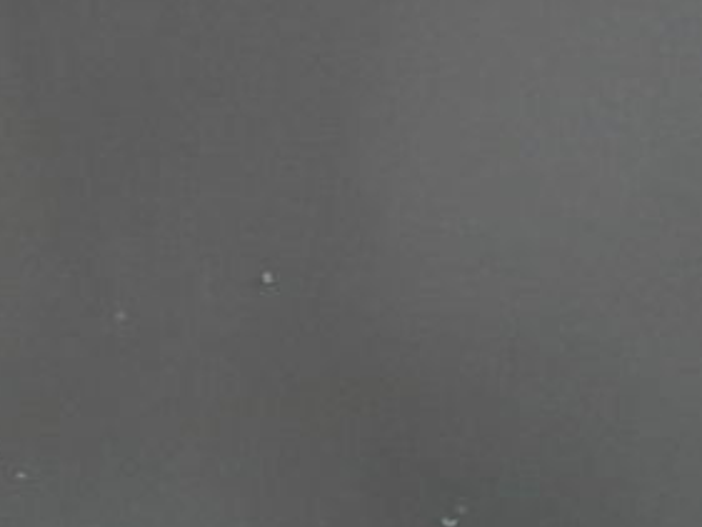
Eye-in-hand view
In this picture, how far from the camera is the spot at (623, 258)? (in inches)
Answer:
13
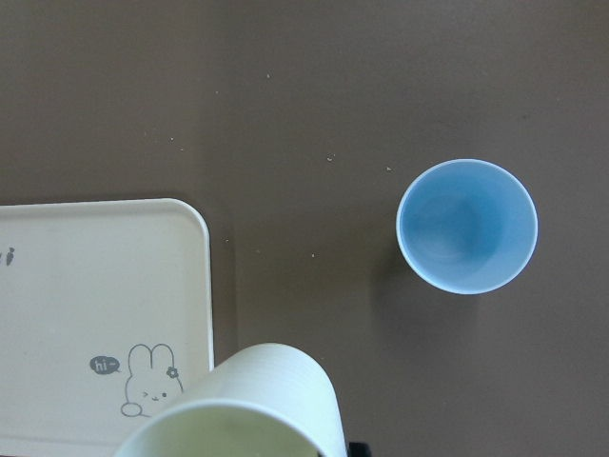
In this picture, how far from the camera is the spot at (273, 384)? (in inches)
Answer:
6
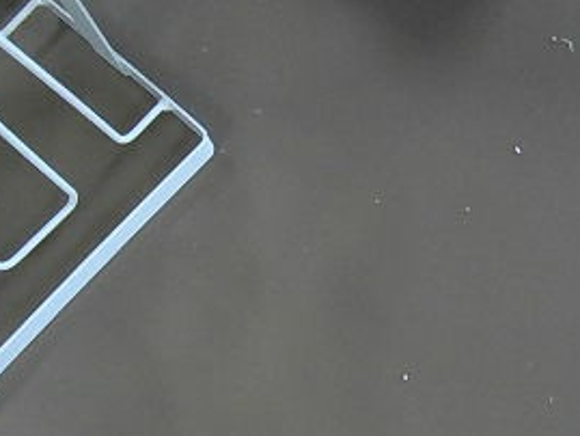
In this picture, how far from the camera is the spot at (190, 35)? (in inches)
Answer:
19
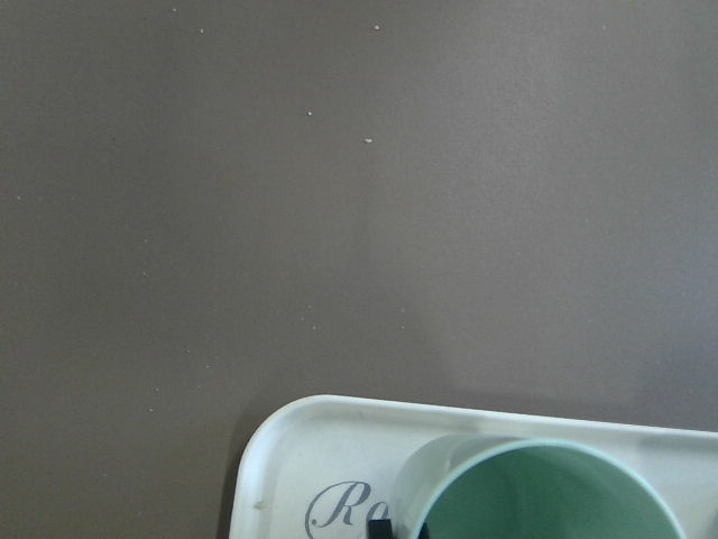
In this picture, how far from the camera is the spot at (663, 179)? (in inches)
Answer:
11
